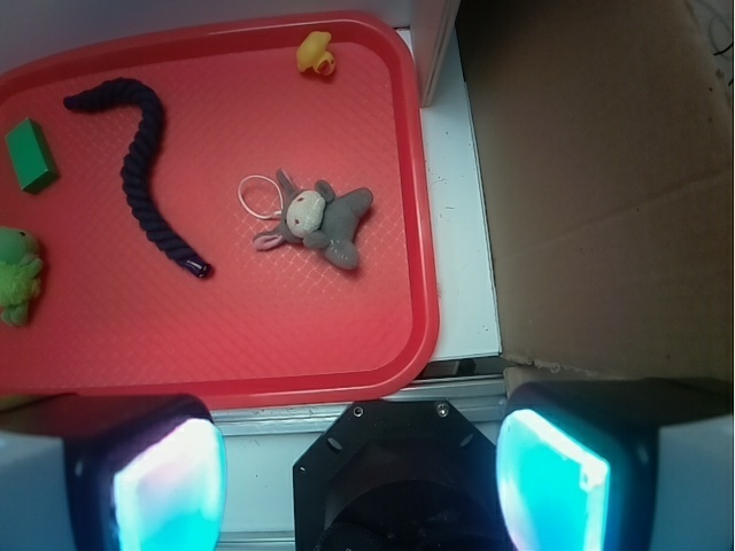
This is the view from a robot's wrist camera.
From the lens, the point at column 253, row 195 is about 31 cm away.
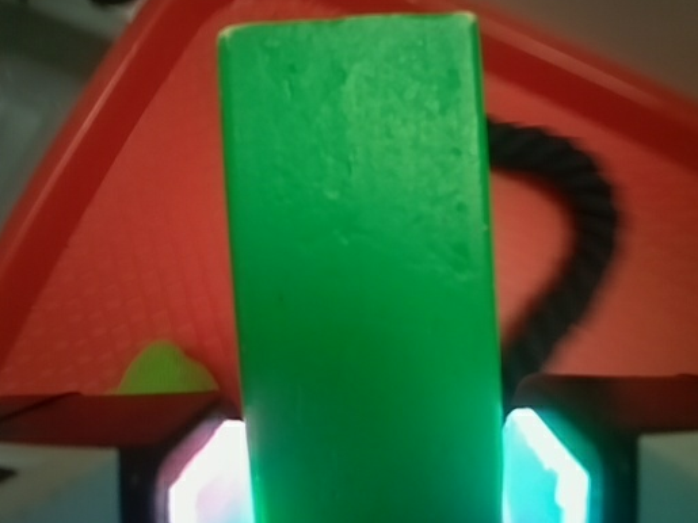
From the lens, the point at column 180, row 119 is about 21 cm away.
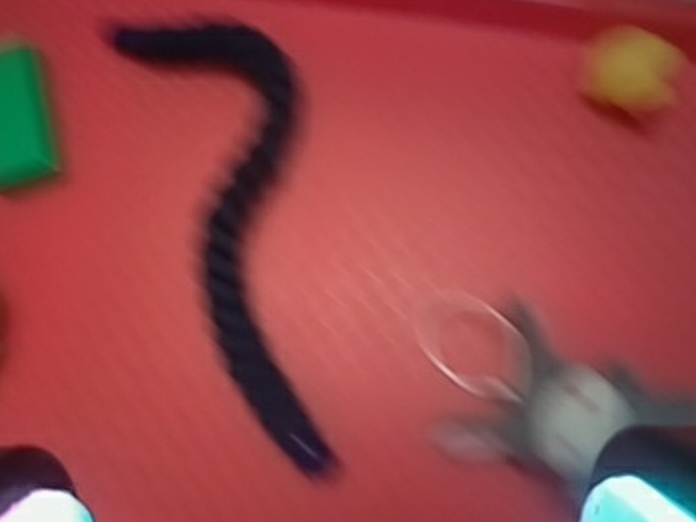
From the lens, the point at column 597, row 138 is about 29 cm away.
